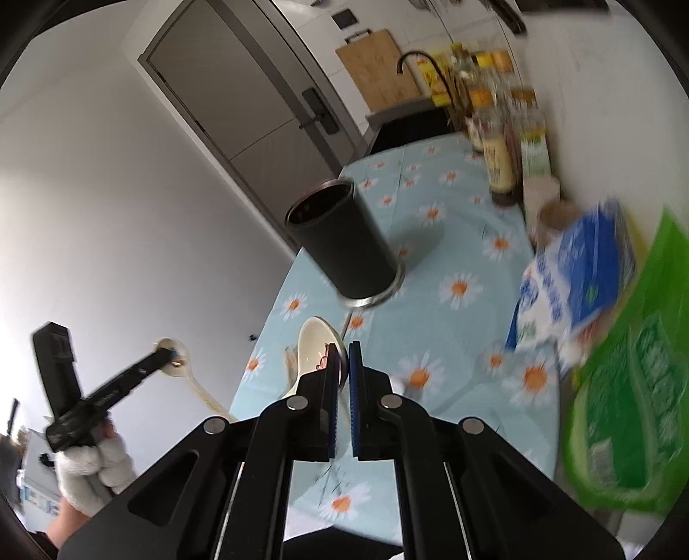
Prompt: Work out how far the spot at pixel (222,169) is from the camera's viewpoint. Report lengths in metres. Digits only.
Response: 1.537

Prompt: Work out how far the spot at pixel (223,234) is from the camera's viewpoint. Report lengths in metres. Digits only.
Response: 1.592

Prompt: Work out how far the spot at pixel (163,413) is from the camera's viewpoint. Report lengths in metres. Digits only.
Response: 1.083

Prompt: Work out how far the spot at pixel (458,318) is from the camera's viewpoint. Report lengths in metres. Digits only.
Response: 0.307

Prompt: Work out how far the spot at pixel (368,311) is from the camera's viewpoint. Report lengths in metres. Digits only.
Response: 0.389

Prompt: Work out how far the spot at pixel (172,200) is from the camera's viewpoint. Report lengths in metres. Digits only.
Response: 1.276

